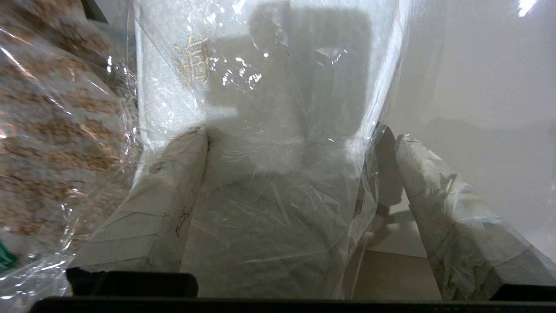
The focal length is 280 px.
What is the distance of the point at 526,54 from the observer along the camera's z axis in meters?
0.12

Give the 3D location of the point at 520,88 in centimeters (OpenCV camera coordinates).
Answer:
(10.9, -3.1, 12.6)

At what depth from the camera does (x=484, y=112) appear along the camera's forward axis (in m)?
0.14

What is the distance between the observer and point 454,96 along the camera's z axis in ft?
0.45

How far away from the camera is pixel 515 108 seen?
130 mm

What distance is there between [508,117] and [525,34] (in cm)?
3.6

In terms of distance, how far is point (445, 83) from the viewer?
0.448 feet

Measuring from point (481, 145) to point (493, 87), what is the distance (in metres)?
0.03

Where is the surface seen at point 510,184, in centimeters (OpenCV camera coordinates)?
(12.0, 1.4, 14.4)

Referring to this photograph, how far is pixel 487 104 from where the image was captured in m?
0.13

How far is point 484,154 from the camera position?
0.469 ft

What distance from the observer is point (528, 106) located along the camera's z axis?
12.8 centimetres

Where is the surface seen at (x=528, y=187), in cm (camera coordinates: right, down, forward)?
(12.7, 1.5, 14.2)

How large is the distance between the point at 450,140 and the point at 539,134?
0.04 meters

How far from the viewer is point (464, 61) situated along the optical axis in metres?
0.13
